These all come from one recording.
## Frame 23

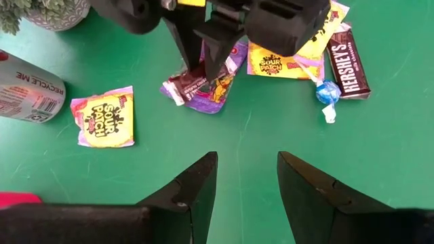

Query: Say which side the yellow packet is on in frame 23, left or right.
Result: Left.
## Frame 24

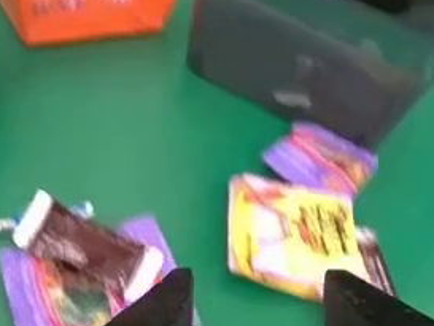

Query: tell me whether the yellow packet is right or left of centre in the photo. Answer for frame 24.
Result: Right.
